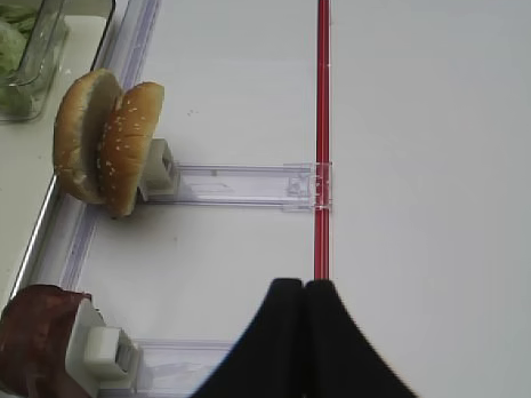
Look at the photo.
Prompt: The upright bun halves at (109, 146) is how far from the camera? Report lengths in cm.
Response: approx. 33.5 cm

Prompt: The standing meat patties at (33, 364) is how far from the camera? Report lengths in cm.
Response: approx. 27.5 cm

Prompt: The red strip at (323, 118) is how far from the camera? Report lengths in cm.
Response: approx. 45.0 cm

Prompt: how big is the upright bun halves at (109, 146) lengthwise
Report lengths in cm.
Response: approx. 8.5 cm

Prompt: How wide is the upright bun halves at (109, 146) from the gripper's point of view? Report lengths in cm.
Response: approx. 3.1 cm

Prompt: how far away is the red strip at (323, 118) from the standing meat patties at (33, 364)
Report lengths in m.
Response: approx. 0.266 m

